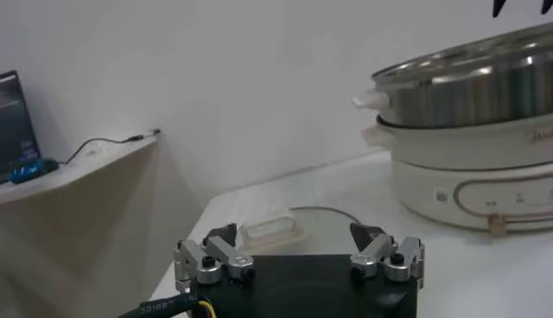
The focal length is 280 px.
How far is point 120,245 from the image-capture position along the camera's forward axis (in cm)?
86.5

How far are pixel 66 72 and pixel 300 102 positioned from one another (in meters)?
0.616

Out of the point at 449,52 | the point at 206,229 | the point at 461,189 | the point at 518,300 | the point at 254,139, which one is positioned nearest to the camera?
the point at 518,300

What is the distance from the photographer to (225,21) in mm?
688

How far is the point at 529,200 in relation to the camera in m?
0.319

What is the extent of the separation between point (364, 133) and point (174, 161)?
536 mm

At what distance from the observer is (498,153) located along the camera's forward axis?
0.314 m

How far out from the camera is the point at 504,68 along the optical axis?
285mm

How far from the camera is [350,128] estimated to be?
75.2cm

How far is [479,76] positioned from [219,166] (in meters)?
0.628

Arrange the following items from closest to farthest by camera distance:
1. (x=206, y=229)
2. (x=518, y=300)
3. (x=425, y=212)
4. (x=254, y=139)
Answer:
(x=518, y=300) < (x=425, y=212) < (x=206, y=229) < (x=254, y=139)

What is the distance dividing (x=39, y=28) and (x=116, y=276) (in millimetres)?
730

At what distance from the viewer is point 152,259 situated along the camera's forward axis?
0.875 meters

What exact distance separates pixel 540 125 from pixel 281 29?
0.556 metres

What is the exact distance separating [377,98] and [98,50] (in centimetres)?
70.2

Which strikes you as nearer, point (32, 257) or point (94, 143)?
point (94, 143)

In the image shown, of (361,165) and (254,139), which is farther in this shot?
(254,139)

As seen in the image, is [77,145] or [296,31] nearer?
[296,31]

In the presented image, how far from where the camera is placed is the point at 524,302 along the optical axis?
0.881 ft

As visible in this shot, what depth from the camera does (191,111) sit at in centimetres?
75.1

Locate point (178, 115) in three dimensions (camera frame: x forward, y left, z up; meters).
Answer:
(0.754, 0.268, 0.123)

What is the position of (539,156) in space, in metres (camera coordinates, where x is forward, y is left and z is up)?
(0.304, -0.281, 0.005)

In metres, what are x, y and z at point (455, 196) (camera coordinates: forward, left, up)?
(0.359, -0.225, -0.044)
